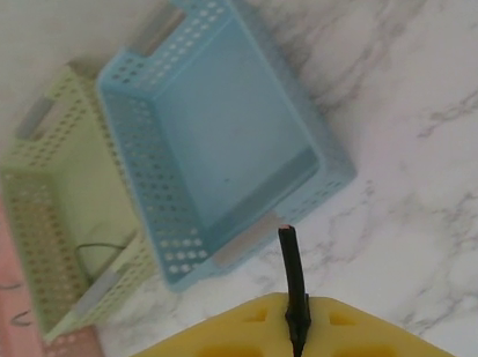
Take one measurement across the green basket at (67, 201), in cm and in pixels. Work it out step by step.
Physical size ≈ 31.2 cm
Opposite edges: (36, 101), (103, 317)
Size in the image = √((103 - 36)² + (317 - 101)²) = 226 px
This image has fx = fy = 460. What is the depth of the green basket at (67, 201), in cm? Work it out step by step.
Depth = focal length × physical size / size in the image = 460 × 31.2 / 226 = 63.5 cm
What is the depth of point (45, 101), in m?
0.633
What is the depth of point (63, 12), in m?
0.560
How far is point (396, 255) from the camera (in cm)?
41.1
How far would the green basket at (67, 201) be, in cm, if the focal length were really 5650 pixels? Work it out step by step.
Depth = focal length × physical size / size in the image = 5650 × 31.2 / 226 = 780.0 cm
